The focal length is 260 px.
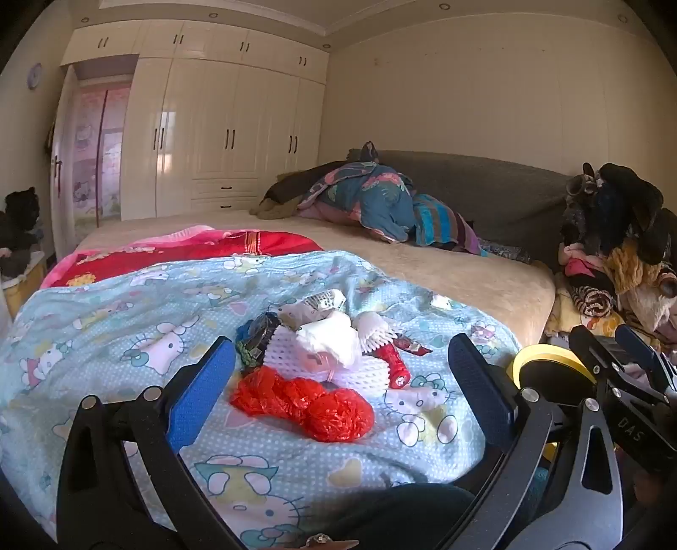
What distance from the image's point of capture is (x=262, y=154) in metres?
2.706

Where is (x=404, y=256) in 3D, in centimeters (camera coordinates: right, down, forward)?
(26.8, -5.2, 103.2)

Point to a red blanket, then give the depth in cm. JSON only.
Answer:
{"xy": [190, 250], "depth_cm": 71.6}

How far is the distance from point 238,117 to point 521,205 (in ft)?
9.166

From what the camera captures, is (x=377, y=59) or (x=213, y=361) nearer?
(x=213, y=361)

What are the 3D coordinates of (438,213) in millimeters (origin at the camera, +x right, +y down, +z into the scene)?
(518, -291, 1254)

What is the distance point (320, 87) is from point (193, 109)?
1.683m

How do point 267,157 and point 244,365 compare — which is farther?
point 267,157

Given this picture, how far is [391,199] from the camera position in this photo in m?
1.198

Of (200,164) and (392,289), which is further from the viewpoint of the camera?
(200,164)

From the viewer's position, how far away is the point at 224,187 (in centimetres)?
256.9

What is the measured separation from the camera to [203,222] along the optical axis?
1.375 metres

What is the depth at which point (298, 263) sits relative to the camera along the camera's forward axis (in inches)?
27.30

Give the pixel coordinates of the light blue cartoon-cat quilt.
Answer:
[106,321]

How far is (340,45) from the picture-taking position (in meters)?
2.436

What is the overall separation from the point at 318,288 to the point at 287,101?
9.812 feet

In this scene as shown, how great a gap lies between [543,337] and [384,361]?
3.228 feet

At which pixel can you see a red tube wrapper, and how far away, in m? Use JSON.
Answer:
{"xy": [395, 364], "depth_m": 0.315}

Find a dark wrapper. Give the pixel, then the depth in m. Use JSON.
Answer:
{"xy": [260, 334], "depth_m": 0.325}

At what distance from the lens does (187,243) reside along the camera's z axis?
80.8cm

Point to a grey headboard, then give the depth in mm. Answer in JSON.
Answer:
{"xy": [486, 186], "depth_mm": 1522}

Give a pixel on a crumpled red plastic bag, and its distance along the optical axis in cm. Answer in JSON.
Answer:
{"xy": [302, 401], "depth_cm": 21.9}

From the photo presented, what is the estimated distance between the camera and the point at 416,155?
79.76 inches
